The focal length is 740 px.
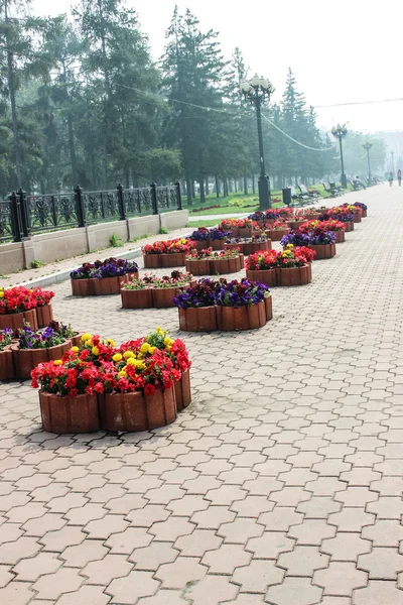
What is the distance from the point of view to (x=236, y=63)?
261 feet

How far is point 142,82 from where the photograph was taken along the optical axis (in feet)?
169

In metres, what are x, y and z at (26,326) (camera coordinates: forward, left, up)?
(7.50, 1.78, -0.24)

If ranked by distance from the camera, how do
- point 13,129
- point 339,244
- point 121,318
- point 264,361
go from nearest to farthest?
1. point 264,361
2. point 121,318
3. point 339,244
4. point 13,129

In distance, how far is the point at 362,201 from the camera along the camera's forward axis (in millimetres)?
41594

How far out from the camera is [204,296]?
8984mm

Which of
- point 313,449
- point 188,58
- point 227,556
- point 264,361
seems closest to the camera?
point 227,556

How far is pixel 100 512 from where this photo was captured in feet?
13.6

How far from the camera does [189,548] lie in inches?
144

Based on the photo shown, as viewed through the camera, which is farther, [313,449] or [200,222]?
[200,222]

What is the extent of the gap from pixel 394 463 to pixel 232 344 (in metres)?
3.82

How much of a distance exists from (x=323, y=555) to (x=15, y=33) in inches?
1805

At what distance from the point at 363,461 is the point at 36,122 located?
5561 centimetres

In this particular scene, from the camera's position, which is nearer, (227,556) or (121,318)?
(227,556)

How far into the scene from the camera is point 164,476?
462cm

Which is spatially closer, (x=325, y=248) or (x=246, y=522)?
(x=246, y=522)

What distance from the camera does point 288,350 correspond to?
7.74 meters

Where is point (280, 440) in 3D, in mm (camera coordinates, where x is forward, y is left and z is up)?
(5109, -547, -952)

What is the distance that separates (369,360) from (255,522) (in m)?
3.50

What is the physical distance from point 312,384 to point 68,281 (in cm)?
931

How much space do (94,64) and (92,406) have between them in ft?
157

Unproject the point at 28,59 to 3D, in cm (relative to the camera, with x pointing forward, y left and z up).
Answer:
(4559, 1067, 1496)

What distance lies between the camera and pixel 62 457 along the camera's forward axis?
508 centimetres
